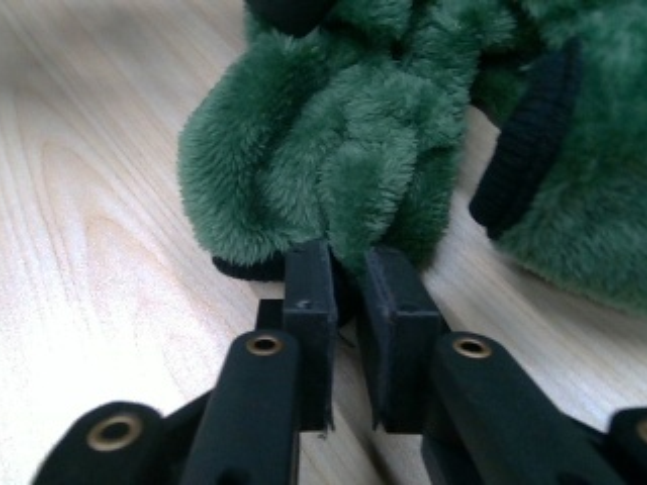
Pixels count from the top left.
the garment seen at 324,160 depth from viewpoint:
5 inches.
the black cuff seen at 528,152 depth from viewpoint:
4 inches.
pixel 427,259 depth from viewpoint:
5 inches.
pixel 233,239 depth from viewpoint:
4 inches.
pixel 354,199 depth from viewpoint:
4 inches.
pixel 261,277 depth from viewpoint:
5 inches.
